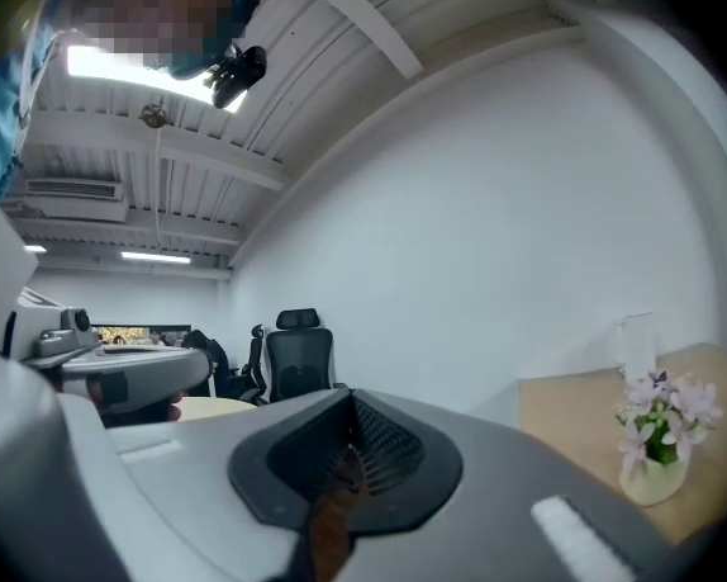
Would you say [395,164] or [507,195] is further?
[395,164]

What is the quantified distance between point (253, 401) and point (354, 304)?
89.4cm

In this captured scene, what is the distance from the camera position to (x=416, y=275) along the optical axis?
3.416ft

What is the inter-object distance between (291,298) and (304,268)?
359mm

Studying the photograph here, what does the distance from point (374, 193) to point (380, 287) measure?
0.66 meters

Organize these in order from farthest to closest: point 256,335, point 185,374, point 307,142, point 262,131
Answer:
1. point 256,335
2. point 307,142
3. point 262,131
4. point 185,374

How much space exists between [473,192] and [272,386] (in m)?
1.78

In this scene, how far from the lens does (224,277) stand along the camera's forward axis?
361.3 cm

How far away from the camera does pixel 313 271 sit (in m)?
1.64

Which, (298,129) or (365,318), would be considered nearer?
(365,318)

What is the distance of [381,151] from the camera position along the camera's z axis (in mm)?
1218

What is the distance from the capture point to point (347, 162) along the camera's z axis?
56.61 inches

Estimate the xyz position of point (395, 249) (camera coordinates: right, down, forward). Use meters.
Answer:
(0.195, -0.251, 1.131)

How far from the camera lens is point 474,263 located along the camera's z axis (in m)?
0.85

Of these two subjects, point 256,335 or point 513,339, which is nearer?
point 513,339

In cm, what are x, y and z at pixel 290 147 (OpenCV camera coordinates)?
(-75.7, -154.3, 168.9)

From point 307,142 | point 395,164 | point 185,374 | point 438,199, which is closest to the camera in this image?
point 185,374

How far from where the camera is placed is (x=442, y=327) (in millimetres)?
932

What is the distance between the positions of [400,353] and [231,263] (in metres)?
3.88

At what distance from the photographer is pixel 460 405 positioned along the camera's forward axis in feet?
2.72

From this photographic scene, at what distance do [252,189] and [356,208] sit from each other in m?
1.85

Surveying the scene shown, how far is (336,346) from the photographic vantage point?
4.615ft

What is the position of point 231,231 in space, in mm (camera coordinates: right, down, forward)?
(-2278, -1051, 2809)
